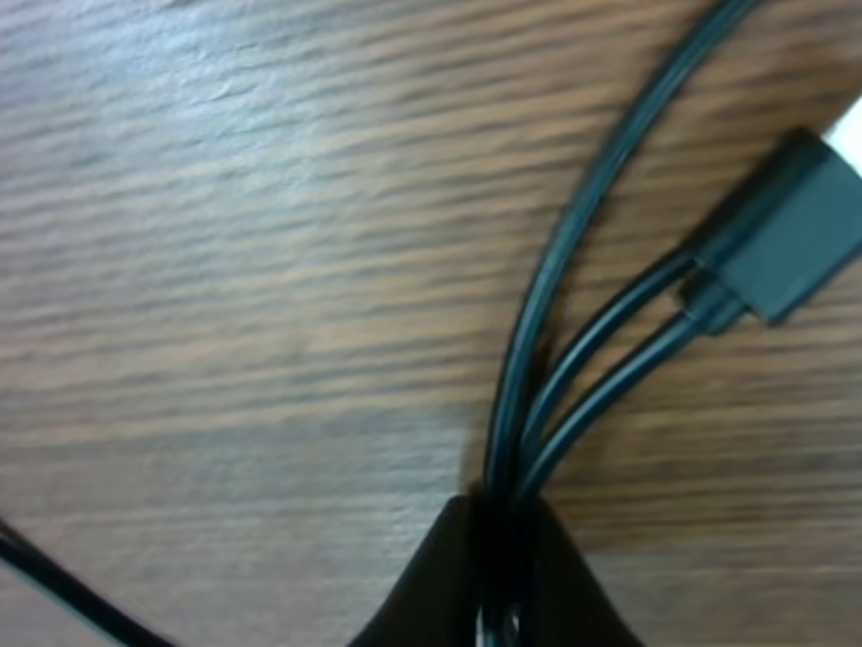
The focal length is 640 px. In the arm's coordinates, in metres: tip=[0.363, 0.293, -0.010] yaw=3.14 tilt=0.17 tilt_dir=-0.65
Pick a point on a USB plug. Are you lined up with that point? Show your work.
USB plug: pixel (822, 197)
Going straight down, the gripper lands at: (499, 526)
Error right in the image ≈ 0.038 m
Error up in the image ≈ 0.050 m
Image right, in the arm's axes = (cos(yaw), sin(yaw)) = (cos(3.14), sin(3.14)) = (-1.000, 0.002)
Image up, in the arm's axes = (-sin(yaw), cos(yaw)) = (-0.002, -1.000)
Move = error right * image right + error up * image up = 0.038 * (-1.000, 0.002) + 0.050 * (-0.002, -1.000) = (-0.038, -0.050) m
New position = tip + move = (0.363, 0.293) + (-0.038, -0.050) = (0.325, 0.243) m
Length of the move = sqrt((-0.038)^2 + (-0.050)^2) = 0.063 m
Lined up (within 0.02 m)? 0.063 >= 0.02, so no
